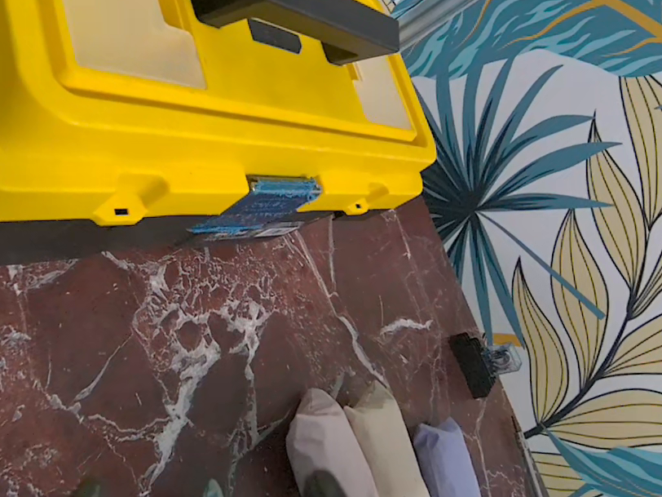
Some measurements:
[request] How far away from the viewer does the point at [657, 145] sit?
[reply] Close to 760 mm.
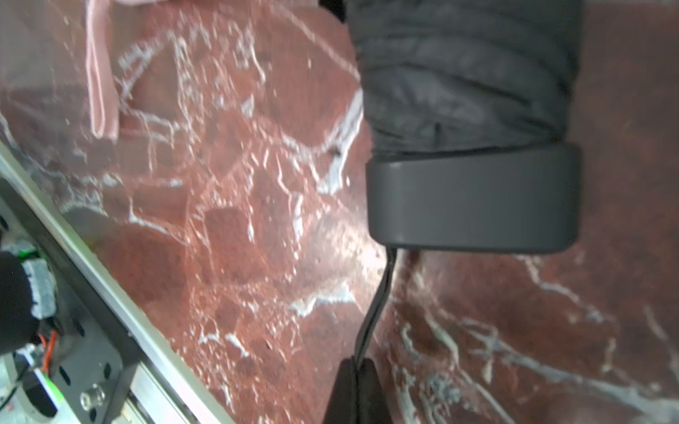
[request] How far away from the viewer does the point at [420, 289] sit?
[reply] Close to 100 mm.
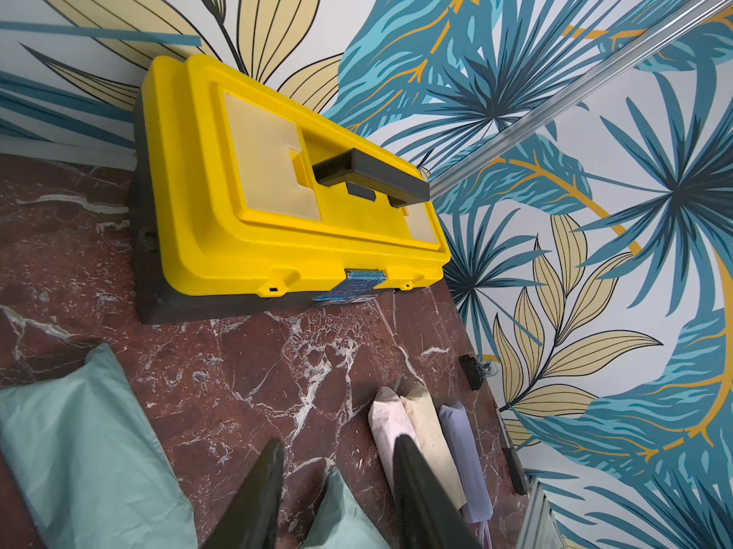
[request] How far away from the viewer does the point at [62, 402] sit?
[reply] Close to 202 mm.
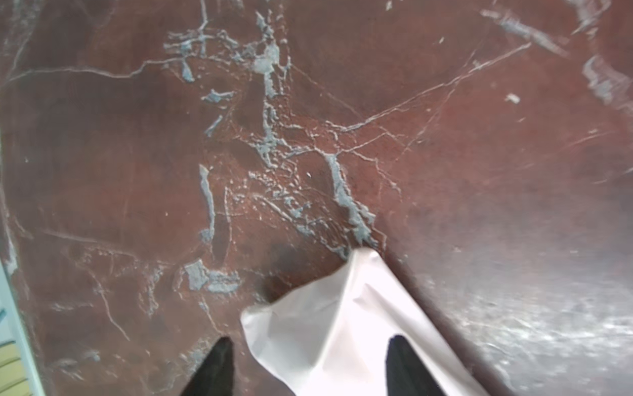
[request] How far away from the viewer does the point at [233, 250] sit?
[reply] Close to 177 mm.
